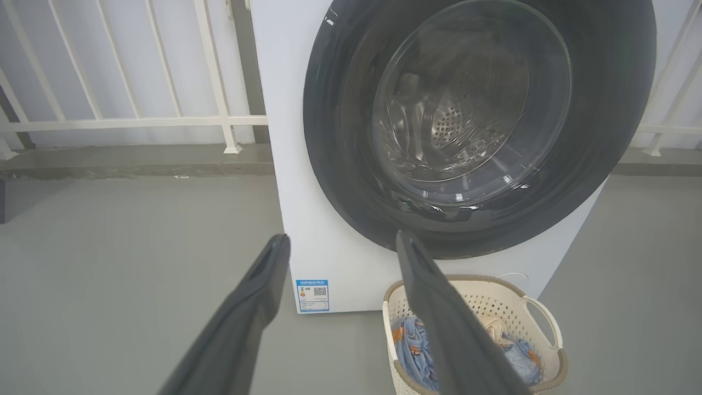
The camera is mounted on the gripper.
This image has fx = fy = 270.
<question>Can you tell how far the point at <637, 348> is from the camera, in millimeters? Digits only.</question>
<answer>534</answer>
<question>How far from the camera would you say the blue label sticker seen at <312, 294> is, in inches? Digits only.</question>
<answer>21.6</answer>
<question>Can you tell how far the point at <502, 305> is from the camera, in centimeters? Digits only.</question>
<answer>53.3</answer>
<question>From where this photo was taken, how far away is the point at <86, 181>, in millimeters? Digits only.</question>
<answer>1055</answer>
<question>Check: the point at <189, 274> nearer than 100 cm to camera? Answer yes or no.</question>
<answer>Yes</answer>
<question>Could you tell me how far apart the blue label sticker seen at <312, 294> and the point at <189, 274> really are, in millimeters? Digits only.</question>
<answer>368</answer>
